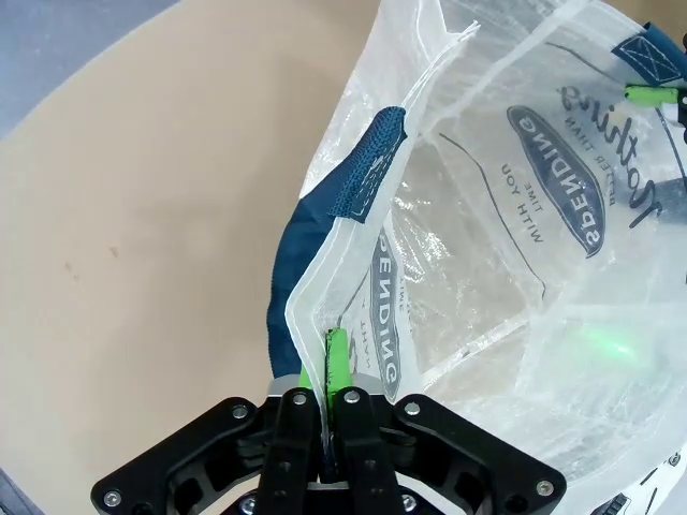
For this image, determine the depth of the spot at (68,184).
Estimated at 31.9cm.

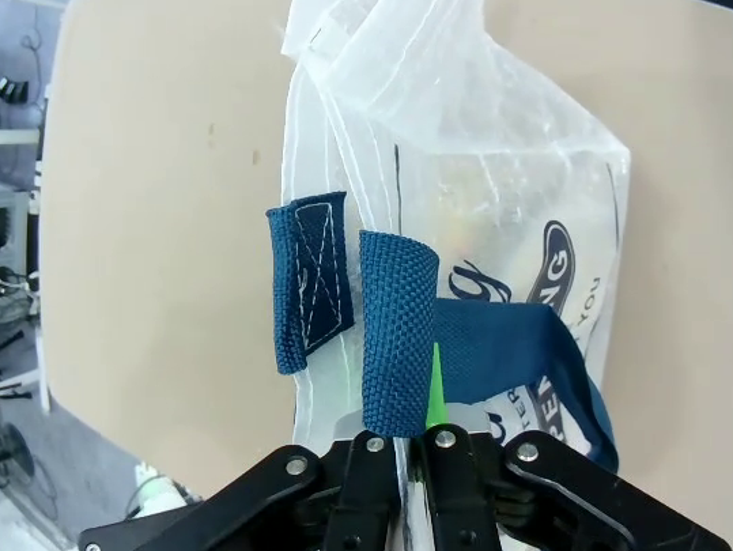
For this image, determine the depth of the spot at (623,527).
Estimated at 7.4cm.

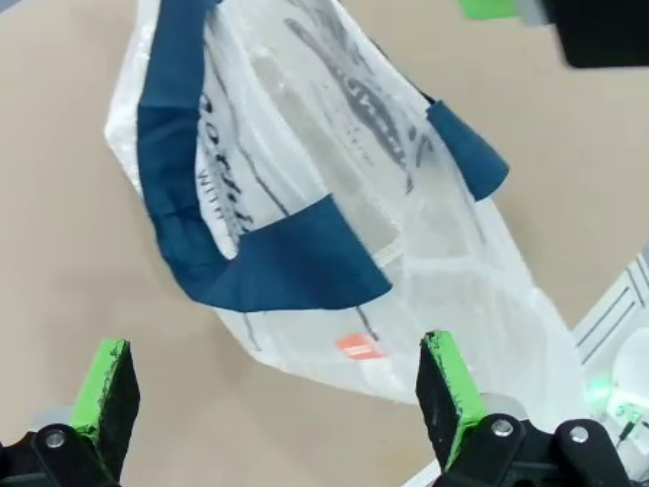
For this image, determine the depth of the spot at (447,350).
Estimated at 13.3cm.

